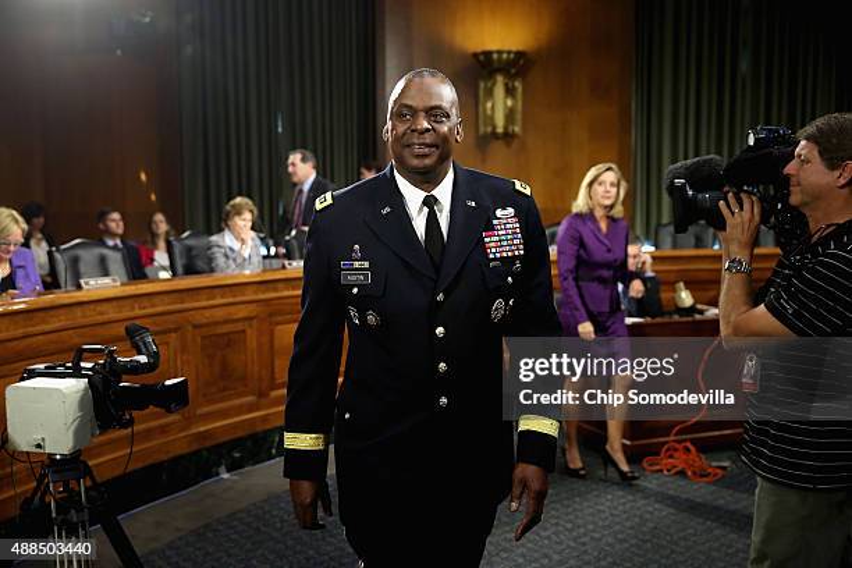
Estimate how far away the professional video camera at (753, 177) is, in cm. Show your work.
Endpoints: (672, 218), (804, 218)
Physical size ≈ 28.2 cm
Apparent size = 804 - 672 = 132 px
Focal length ≈ 950 px
Distance = focal length * physical size / apparent size = 950 * 28.2 / 132 = 203.0 cm
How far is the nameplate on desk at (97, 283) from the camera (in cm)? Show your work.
Endpoints: (79, 284), (120, 281)
Physical size ≈ 17.4 cm
Apparent size = sqrt((120 - 79)^2 + (284 - 281)^2) = 41 px
Distance = focal length * physical size / apparent size = 950 * 17.4 / 41 = 403.2 cm
